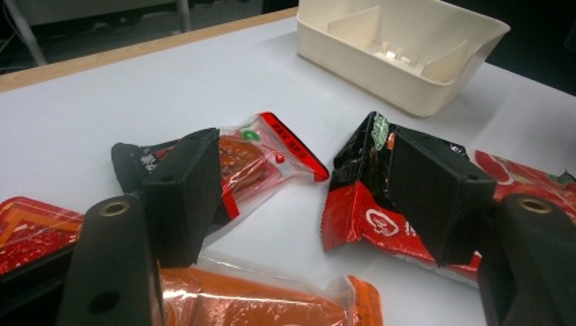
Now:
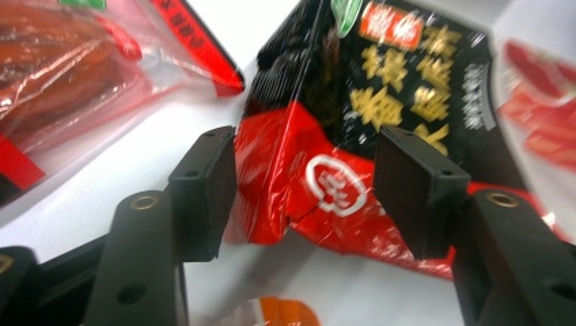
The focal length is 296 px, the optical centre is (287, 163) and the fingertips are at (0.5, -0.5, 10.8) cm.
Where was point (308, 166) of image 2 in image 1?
[366, 213]
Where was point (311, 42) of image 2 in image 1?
[363, 153]
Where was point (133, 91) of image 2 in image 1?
[275, 177]
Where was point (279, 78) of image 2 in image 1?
[347, 171]
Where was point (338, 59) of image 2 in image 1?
[377, 161]
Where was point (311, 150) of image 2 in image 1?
[367, 205]
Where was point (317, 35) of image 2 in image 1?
[366, 150]
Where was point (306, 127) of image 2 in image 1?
[365, 193]
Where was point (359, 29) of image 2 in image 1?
[387, 146]
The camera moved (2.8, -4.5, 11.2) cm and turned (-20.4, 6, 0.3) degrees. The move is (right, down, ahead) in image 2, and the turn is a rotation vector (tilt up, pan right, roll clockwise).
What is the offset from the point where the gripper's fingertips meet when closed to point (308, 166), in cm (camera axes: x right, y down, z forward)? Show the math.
Same point in image 1: (366, 213)
Lens distortion: small
With the camera's turn undone = (366, 213) rotated by (20.4, -6, -0.3) degrees = (334, 106)
Disparity in y = 106 − 166 = -60 px
Pixels from centre = 106 − 163 = -57 px
Depth = (focal length × move down − pixels from centre × move ahead) / disparity = (296 × (-4.5) − (-57) × 11.2) / (-60) = (-1332 − (-638.4)) / (-60) = -693.6 / (-60) = 11.6 cm
Right of the camera = (x − centre x) × depth / focal length = (308 − 287) × 11.6 / 296 = 0.8 cm
Down from the camera = (y − centre y) × depth / focal length = (166 − 163) × 11.6 / 296 = 0.1 cm
Offset = (right, down, depth) − fingertips = (0.8, 0.1, 11.6) − (0.5, -0.5, 10.8) = (0.3, 0.6, 0.8) cm
Is that point where the fingertips would close? maybe
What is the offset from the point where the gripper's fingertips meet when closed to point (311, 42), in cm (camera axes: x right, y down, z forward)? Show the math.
Same point in image 1: (363, 153)
Lens distortion: small
With the camera's turn undone = (363, 153) rotated by (20.4, -6, -0.3) degrees = (335, 42)
Disparity in x = 335 − 311 = 24 px
Pixels from centre = 335 − 287 = 48 px
Depth = (focal length × move right − pixels from centre × move ahead) / disparity = (296 × 2.8 − 48 × 11.2) / 24 = (828.8 − 537.6) / 24 = 291.2 / 24 = 12.1 cm
Right of the camera = (x − centre x) × depth / focal length = (311 − 287) × 12.1 / 296 = 1.0 cm
Down from the camera = (y − centre y) × depth / focal length = (42 − 163) × 12.1 / 296 = -4.9 cm
Offset = (right, down, depth) − fingertips = (1.0, -4.9, 12.1) − (0.5, -0.5, 10.8) = (0.5, -4.4, 1.3) cm
Is that point where the fingertips would close? no
